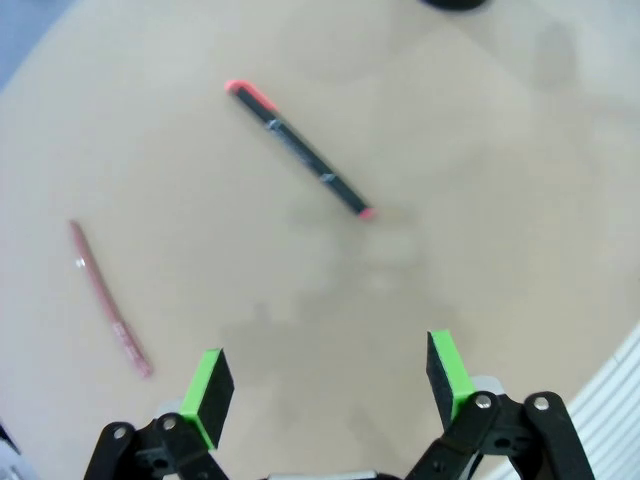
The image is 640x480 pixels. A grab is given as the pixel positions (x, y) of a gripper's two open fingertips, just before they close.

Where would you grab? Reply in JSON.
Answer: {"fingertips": [[275, 160], [310, 128]]}

